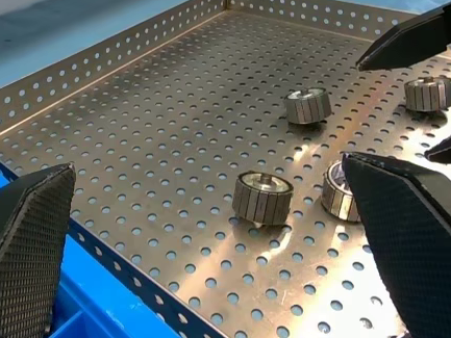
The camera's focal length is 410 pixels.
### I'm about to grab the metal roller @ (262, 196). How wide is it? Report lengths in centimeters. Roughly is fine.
4 centimetres

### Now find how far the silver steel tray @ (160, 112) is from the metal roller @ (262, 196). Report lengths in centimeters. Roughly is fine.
15 centimetres

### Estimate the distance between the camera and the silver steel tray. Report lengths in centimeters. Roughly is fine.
38 centimetres

